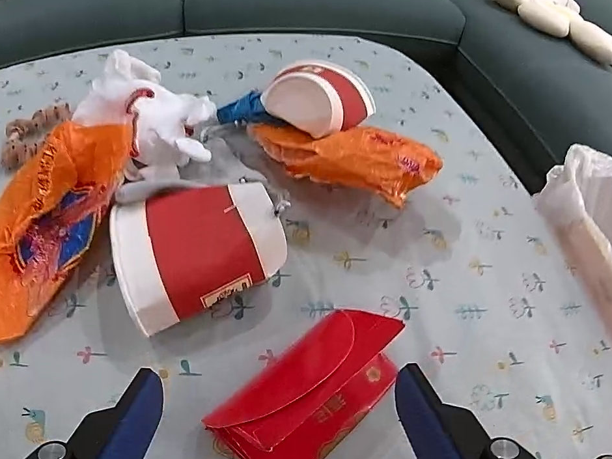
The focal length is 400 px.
(1) Would moving the red-and-white paper cup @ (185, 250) a bit to the right, as the camera sees it, bring it sideways closer to the red envelope?
1) no
2) yes
Solution: 2
(2) If the arm must approach the red-and-white paper cup from the side without crossing over the orange wrapper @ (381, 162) in the image, should it come from the left or right?
1) left
2) right
Solution: 1
